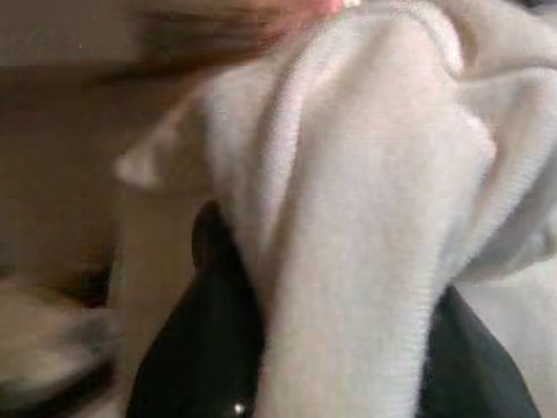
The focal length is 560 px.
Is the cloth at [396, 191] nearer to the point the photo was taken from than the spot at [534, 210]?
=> Yes.
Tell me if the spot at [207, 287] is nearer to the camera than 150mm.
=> Yes.
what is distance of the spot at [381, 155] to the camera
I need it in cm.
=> 6.2cm.
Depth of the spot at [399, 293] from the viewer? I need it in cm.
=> 5.8cm.
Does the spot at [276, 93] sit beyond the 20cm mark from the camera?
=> No.
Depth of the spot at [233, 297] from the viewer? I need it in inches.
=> 2.5in.
